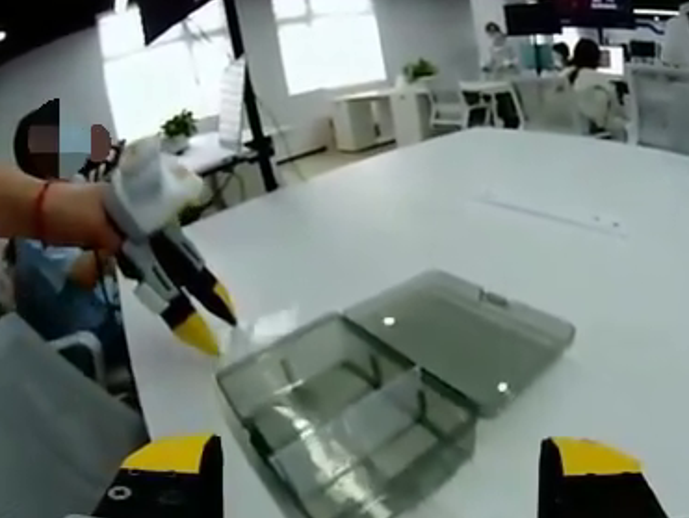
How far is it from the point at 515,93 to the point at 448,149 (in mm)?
1359

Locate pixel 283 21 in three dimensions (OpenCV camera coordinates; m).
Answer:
(-0.920, -3.289, 4.708)

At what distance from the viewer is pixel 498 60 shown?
3701 millimetres

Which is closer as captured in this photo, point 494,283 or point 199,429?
point 199,429

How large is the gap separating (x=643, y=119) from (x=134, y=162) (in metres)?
1.88

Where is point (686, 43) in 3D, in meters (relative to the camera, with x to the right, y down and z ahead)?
(1.777, -1.188, 1.249)

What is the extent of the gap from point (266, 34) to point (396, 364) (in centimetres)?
553.4

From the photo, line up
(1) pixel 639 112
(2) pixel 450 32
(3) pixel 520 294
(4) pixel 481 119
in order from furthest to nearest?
1. (2) pixel 450 32
2. (4) pixel 481 119
3. (1) pixel 639 112
4. (3) pixel 520 294

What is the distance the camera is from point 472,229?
537 mm

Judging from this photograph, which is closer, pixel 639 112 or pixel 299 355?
pixel 299 355

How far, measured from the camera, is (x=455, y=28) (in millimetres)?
5736

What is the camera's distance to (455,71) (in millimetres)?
5954

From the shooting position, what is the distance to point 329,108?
528.8 centimetres

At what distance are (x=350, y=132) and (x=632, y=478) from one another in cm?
512.1

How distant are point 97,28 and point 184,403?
18.172ft

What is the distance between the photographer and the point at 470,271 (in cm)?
43.5

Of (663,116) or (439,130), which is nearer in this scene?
(663,116)

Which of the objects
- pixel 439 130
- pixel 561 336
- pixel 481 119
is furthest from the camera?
pixel 439 130

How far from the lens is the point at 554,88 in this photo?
1747 millimetres

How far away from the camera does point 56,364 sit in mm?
258

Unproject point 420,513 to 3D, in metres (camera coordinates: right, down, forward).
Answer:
(0.042, 0.152, 0.196)

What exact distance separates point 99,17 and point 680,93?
5.76m

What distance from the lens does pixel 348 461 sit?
23.8 cm
